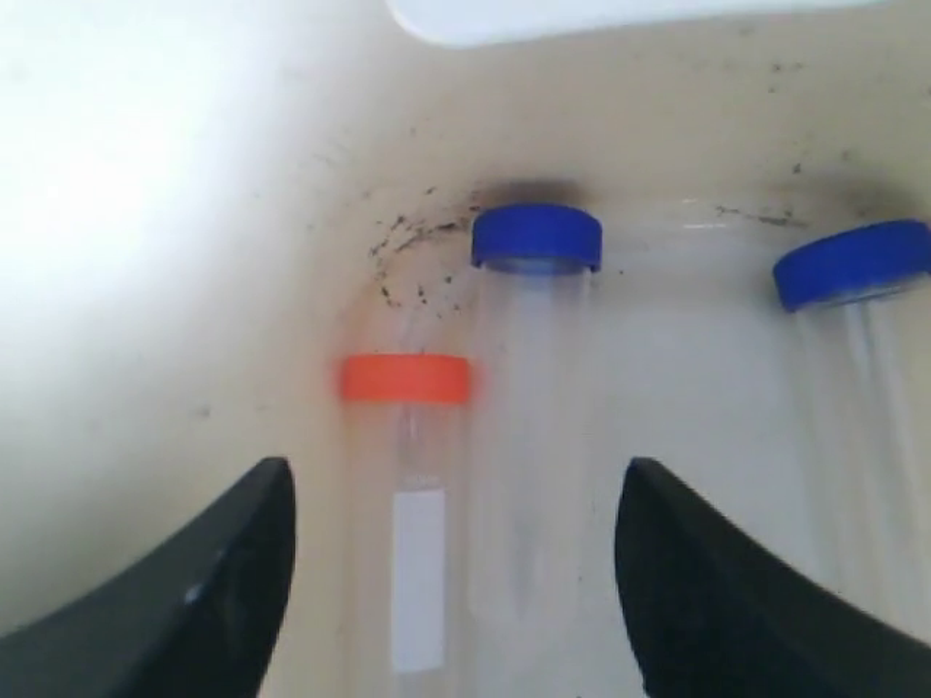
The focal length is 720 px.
Query: how far ahead of the gripper tips is the orange-capped tube at <399, 444> along its axis
Answer in centimeters.
Result: 8.1 cm
Query: Check the wrist cam and decide if the hand goes up or down to aim at the blue cap at <861, 261>.
Result: up
Query: Does reaching the blue cap at <861, 261> mean moving the hand left or right?
Result: right
Query: In the direction the gripper is pointing, how far off is the blue cap at <861, 261>? Answer in centimeters.
Result: 6.3 cm
Query: Please report the left/right offset of the orange-capped tube at <399, 444> from the gripper. Answer in centimeters.
Result: left: 1.7 cm
